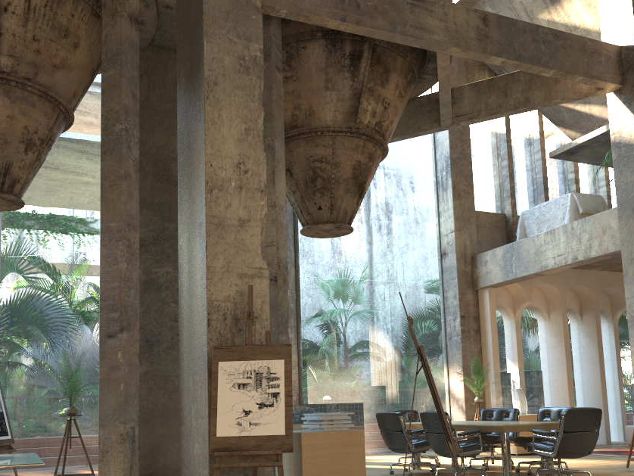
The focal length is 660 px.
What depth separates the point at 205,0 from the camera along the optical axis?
6.87 m

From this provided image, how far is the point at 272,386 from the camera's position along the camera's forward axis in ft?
18.3

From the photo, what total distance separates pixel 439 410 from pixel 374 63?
5417 millimetres

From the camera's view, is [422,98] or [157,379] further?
[422,98]

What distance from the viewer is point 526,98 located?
37.0ft

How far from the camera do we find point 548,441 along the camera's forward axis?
25.8 ft

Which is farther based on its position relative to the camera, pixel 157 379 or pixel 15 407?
pixel 15 407

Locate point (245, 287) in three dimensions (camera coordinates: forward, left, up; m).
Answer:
(6.31, 0.68, -0.47)

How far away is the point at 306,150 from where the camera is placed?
9.84 metres

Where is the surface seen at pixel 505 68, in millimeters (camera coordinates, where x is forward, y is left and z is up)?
(15221, -4077, 3638)

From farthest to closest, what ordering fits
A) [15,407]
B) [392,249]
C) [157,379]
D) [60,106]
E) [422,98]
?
[392,249]
[15,407]
[422,98]
[157,379]
[60,106]

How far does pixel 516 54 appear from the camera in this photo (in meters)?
9.84

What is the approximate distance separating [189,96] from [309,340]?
146 ft

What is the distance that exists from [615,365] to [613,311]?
4.15 ft

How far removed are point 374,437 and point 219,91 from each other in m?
44.0

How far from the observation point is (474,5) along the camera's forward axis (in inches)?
590

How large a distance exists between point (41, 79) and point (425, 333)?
48866 mm

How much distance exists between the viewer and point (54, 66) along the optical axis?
8.30m

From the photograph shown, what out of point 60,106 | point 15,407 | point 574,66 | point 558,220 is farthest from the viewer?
point 15,407

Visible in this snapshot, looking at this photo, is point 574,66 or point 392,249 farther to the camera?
point 392,249

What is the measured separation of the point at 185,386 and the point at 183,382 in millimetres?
104

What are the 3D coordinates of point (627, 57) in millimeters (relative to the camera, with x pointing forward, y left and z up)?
(10699, -4700, 2691)

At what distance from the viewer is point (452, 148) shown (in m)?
14.6
